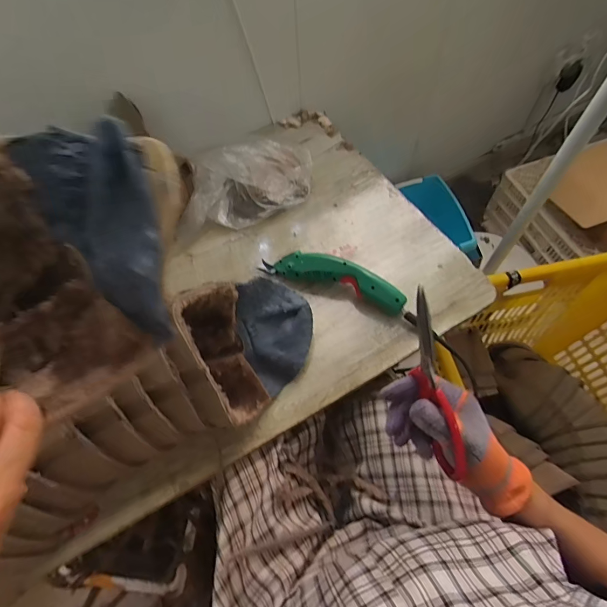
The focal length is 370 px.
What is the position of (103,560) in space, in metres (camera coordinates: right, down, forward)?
(-0.399, 0.512, 0.737)

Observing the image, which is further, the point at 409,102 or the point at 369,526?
the point at 409,102

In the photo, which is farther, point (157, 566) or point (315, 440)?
point (157, 566)

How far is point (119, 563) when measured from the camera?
73.6 centimetres

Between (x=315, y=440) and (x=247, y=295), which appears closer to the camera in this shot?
(x=247, y=295)

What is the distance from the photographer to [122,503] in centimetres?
46.8

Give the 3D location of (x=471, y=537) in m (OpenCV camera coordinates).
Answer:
(0.141, 0.196, 0.310)

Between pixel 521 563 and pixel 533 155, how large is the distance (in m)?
1.504

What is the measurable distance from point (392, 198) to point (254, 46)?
400 millimetres

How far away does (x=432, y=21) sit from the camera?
1116mm

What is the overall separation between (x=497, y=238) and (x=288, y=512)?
43.11 inches

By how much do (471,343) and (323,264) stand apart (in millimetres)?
510

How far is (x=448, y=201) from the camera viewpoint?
1130 mm

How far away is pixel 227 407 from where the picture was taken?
44.2cm

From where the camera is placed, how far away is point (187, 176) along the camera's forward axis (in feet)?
2.324

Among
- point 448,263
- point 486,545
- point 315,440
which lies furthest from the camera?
point 448,263

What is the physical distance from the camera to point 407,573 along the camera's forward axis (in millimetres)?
271

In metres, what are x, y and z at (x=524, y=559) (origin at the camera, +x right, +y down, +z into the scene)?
(0.172, 0.200, 0.288)

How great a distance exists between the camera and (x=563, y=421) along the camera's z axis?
32.82 inches

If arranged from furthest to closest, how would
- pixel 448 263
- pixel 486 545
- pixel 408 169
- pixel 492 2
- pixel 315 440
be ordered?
pixel 408 169
pixel 492 2
pixel 448 263
pixel 315 440
pixel 486 545

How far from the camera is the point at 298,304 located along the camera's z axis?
1.776 ft

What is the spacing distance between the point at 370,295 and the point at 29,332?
43.0 centimetres

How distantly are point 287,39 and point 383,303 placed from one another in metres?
0.585
